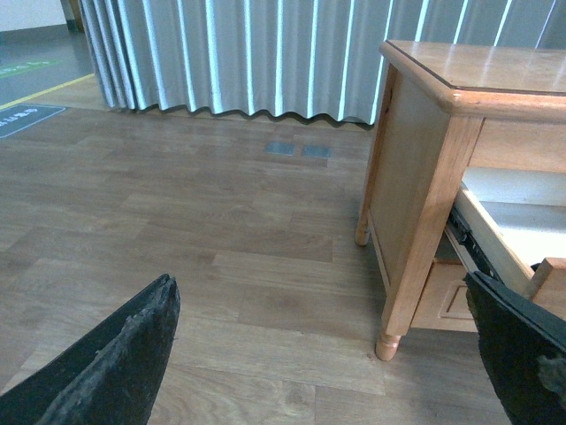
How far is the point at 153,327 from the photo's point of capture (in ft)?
0.270

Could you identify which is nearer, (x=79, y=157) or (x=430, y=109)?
(x=430, y=109)

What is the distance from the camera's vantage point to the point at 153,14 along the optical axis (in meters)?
1.653

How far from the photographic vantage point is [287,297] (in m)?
0.814

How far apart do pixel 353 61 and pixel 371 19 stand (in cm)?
19.0

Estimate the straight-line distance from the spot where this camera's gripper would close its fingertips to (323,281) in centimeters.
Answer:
78.2

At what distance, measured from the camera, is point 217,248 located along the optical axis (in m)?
0.963

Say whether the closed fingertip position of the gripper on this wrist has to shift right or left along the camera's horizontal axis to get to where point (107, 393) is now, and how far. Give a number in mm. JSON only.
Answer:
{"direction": "left", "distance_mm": 44}

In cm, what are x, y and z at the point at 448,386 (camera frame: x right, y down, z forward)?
(30.3, 30.7, 63.8)

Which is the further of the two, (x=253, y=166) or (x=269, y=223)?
(x=253, y=166)

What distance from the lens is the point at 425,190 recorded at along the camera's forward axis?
459 mm

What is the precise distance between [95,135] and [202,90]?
22.78 inches

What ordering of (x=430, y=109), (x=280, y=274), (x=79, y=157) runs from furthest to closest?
(x=79, y=157) → (x=280, y=274) → (x=430, y=109)

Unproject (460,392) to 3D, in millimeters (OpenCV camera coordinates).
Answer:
(319, 314, 629)

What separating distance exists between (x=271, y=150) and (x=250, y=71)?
1.558 ft

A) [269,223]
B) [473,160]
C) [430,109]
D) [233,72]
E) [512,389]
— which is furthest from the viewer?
[233,72]

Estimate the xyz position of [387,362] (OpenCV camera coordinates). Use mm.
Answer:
(202, 278, 676)

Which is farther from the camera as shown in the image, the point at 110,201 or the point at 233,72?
the point at 233,72

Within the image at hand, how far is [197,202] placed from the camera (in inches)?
45.86

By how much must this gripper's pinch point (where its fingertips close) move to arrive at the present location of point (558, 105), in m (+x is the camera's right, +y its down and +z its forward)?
(0.279, -0.136, 0.265)

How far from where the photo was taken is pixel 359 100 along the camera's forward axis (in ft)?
5.896

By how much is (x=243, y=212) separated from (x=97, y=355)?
1.054 m

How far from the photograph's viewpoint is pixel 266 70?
1.755m

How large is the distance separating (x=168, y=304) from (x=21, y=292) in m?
0.928

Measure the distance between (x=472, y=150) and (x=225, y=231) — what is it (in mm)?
738

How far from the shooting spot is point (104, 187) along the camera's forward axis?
1.232 meters

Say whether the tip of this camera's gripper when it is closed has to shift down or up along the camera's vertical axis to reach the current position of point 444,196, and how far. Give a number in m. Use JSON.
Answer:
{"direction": "up", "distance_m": 0.046}
